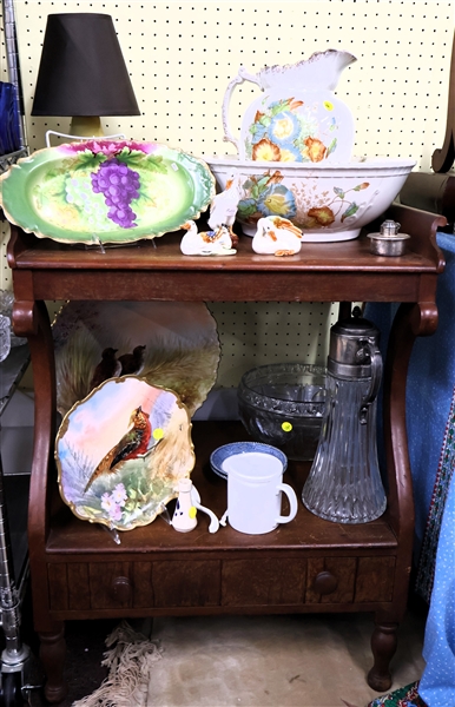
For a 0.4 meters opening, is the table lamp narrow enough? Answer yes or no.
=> yes
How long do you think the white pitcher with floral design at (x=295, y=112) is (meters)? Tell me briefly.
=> Estimated 0.27 meters.
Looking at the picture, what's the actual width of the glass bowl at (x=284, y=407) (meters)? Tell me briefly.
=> I'd put it at 0.22 meters.
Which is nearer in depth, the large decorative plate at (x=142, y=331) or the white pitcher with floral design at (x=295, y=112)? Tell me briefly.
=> The white pitcher with floral design is nearer.
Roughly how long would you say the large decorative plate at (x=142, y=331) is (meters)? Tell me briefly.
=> My estimate is 0.35 meters.
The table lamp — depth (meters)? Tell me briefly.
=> 1.80 meters, roughly.
